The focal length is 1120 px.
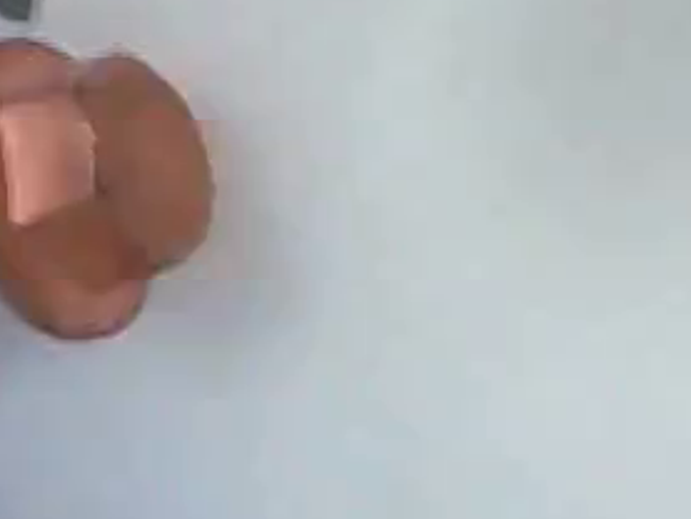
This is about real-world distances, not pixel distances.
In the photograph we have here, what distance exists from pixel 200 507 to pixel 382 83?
6.4 centimetres

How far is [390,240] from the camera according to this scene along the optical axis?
0.517 feet

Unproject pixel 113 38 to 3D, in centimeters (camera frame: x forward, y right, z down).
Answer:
(16.1, -3.3, -3.1)

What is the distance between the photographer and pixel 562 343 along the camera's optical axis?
157 mm

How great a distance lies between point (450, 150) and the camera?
0.527 ft

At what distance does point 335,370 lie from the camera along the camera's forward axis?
0.153m

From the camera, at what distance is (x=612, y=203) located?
0.527ft

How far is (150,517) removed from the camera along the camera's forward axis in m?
0.149

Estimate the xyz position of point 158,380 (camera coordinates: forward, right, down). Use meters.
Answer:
(0.151, -0.024, 0.016)

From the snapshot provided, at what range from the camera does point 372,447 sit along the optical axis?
0.500 feet

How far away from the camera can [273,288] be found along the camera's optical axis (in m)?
0.154

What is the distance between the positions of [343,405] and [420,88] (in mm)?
47

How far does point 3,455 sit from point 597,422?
0.258ft

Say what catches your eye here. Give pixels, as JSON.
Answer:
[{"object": "copper bolt", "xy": [73, 188]}]

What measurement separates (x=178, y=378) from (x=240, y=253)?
0.018 m
